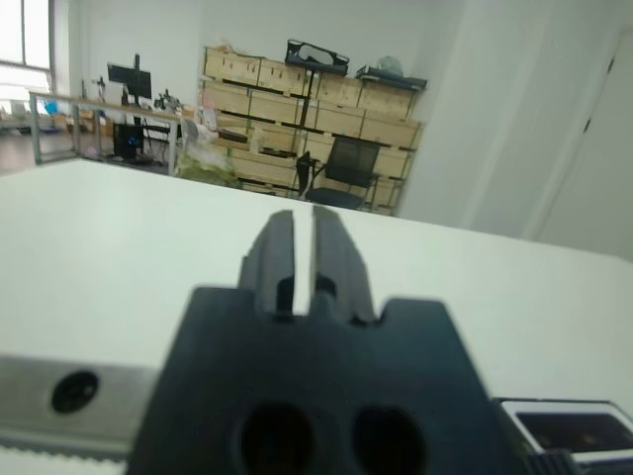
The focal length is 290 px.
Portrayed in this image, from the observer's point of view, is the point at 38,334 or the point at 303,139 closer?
the point at 38,334

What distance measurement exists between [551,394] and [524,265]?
387 millimetres

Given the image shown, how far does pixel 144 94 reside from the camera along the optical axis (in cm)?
340.3

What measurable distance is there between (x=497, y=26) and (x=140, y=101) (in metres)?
3.675

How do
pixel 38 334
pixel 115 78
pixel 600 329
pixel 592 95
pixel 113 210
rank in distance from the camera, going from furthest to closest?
1. pixel 115 78
2. pixel 592 95
3. pixel 113 210
4. pixel 600 329
5. pixel 38 334

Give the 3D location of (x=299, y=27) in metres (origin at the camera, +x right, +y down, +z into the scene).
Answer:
(-0.029, -2.204, 3.016)

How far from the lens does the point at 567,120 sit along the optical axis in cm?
238.6

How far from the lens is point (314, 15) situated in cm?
297.4

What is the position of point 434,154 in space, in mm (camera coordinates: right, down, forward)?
(1261, -804, 2771)

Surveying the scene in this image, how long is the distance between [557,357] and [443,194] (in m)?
2.860

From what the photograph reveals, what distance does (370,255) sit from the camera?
0.457m

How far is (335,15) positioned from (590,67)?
7.547 ft

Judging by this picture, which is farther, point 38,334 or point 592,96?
point 592,96

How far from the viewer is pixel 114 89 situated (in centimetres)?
329.2

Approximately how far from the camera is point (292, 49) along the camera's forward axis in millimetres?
2749

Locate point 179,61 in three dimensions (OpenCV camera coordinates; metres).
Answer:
(-1.446, -2.098, 3.430)

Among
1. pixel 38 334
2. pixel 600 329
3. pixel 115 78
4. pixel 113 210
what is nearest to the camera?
pixel 38 334

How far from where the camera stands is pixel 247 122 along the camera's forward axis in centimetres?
301.7

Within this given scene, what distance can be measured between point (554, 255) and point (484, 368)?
578 millimetres

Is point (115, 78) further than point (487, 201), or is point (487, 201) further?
point (115, 78)

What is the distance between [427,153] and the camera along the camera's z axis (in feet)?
9.149

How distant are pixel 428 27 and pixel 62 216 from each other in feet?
12.019

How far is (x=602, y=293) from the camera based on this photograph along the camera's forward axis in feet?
1.566
